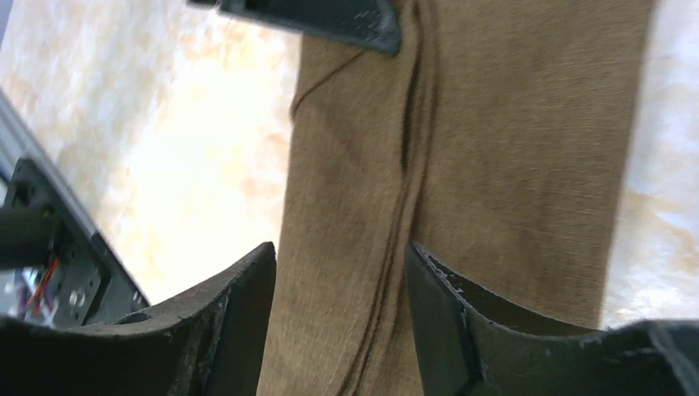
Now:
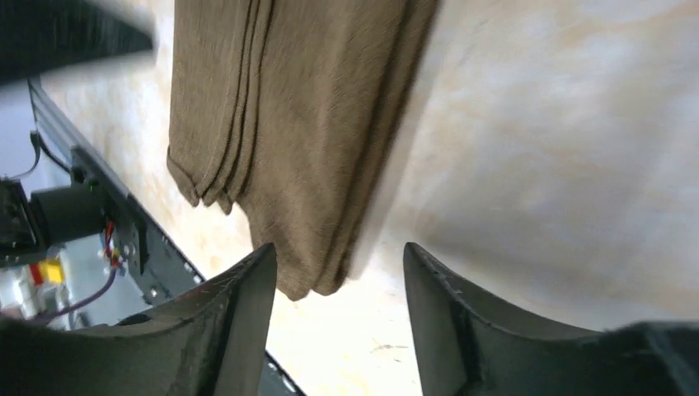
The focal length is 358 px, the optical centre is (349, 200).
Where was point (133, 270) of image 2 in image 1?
[63, 320]
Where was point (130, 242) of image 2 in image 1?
[80, 289]
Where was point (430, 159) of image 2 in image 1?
hidden
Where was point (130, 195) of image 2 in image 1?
[98, 235]
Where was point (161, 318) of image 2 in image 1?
on the gripper
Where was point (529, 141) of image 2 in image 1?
hidden
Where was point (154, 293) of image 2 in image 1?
hidden
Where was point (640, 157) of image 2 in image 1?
out of view
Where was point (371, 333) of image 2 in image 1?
out of view
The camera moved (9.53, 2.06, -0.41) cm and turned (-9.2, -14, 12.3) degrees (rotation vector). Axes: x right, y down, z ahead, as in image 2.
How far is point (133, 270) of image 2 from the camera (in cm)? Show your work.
Same point in image 1: (63, 320)
Lens distortion: small
Corrected for the turn = (63, 320) rotated by (9.2, 14, -12.3) degrees = (213, 287)
Disparity in x = 213 - 133 = 80 px
Pixels from centre = 213 - 349 = -136 px
Depth = (focal length × move right - pixels from centre × move ahead) / disparity = (358 × 9.53 - (-136) × (-0.41)) / 80 = (3411.74 - 55.76) / 80 = 3355.98 / 80 = 41.9 cm
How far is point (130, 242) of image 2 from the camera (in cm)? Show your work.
Same point in image 1: (80, 289)
Lens distortion: small
Corrected for the turn = (80, 289) rotated by (9.2, 14, -12.3) degrees = (218, 261)
Disparity in x = 218 - 130 = 88 px
Pixels from centre = 218 - 349 = -131 px
Depth = (focal length × move right - pixels from centre × move ahead) / disparity = (358 × 9.53 - (-131) × (-0.41)) / 88 = (3411.74 - 53.71) / 88 = 3358.03 / 88 = 38.2 cm
